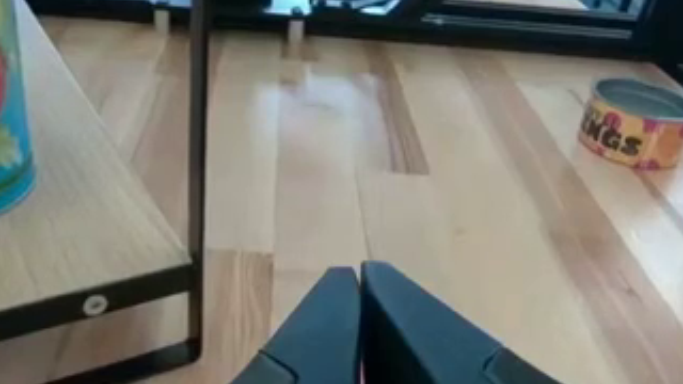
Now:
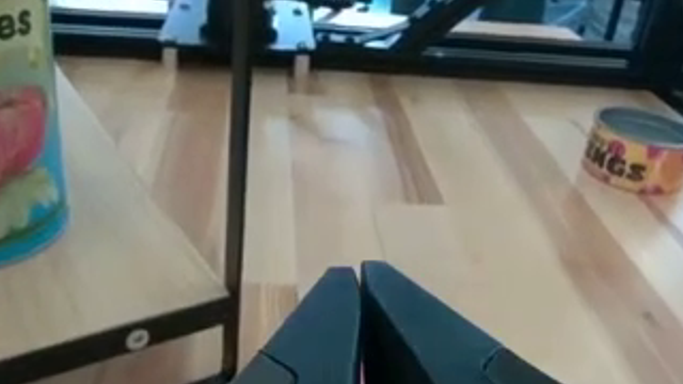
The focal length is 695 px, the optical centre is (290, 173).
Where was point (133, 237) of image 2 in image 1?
[99, 201]
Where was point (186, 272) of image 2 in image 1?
[150, 237]
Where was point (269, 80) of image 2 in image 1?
[263, 45]
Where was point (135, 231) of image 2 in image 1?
[102, 195]
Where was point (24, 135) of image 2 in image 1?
out of view
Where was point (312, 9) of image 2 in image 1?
out of view
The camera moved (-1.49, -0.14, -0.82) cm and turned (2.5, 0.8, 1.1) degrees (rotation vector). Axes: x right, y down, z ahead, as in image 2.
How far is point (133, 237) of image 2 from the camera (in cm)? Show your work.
Match in image 1: (99, 201)
Lens distortion: small
Without the rotation = (99, 201) rotated by (-2.5, -0.8, -1.1) degrees = (89, 235)
Shift in x = 89 − 133 = -44 px
Pixels from centre = 89 − 290 = -201 px
Depth = (focal length × move right − pixels from centre × move ahead) ÷ shift = (695 × (-1.49) − (-201) × (-0.82)) ÷ (-44) = (-1035.55 − 164.82) ÷ (-44) = -1200.37 ÷ (-44) = 27.3 cm
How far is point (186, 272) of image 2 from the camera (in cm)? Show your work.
Match in image 1: (150, 237)
Lens distortion: small
Without the rotation = (150, 237) rotated by (-2.5, -0.8, -1.1) degrees = (141, 271)
Shift in x = 141 − 186 = -45 px
Pixels from centre = 141 − 290 = -149 px
Depth = (focal length × move right − pixels from centre × move ahead) ÷ shift = (695 × (-1.49) − (-149) × (-0.82)) ÷ (-45) = (-1035.55 − 122.18) ÷ (-45) = -1157.73 ÷ (-45) = 25.7 cm
